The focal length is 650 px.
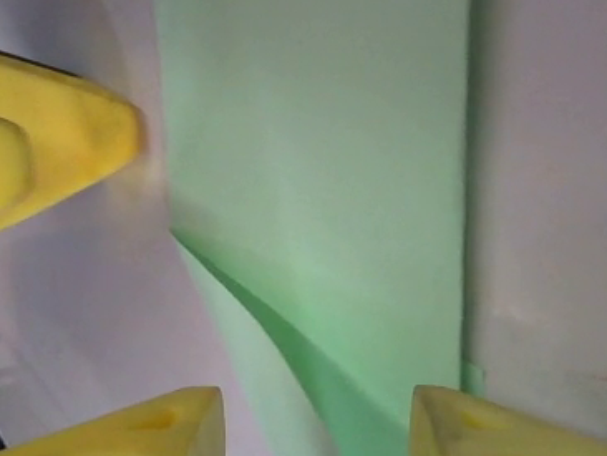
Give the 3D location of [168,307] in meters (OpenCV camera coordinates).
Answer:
(-0.040, 0.023, 0.194)

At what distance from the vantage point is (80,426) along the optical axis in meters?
0.079

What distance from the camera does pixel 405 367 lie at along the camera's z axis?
4.88 inches

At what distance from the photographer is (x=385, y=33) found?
0.111 metres

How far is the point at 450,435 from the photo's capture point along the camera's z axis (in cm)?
7.7

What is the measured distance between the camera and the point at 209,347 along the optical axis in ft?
0.590

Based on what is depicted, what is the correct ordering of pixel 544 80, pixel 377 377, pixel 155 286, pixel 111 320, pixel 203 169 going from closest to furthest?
pixel 544 80
pixel 377 377
pixel 203 169
pixel 155 286
pixel 111 320

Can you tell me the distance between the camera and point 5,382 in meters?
0.361

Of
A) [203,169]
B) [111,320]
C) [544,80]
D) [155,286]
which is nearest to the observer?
[544,80]

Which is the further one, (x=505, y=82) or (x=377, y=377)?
(x=377, y=377)

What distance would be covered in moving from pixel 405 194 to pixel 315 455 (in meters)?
0.070

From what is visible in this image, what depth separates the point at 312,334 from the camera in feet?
0.471

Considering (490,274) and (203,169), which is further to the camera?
(203,169)

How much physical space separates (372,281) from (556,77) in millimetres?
53

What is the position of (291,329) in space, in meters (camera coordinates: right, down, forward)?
(-0.003, 0.023, 0.150)

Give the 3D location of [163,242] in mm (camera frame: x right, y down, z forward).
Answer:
(-40, 4, 189)

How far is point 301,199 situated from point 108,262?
10.9cm

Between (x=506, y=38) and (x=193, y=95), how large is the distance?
8.9cm

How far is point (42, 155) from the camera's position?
0.182 meters

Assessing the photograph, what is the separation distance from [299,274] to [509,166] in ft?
0.191

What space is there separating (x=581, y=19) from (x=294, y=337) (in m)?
0.091

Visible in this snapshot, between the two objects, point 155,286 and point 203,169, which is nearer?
point 203,169

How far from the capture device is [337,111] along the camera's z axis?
124 mm
